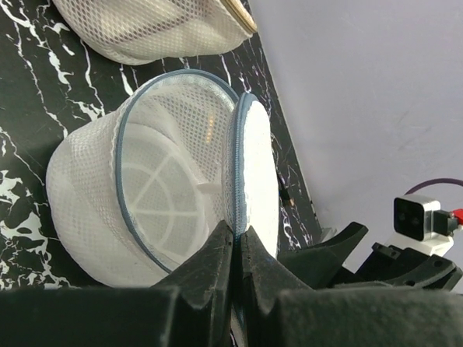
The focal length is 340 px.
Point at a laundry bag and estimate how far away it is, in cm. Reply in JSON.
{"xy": [138, 30], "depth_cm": 30.7}
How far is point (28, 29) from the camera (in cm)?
27.7
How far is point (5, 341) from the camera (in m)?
0.031
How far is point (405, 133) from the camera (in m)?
0.600
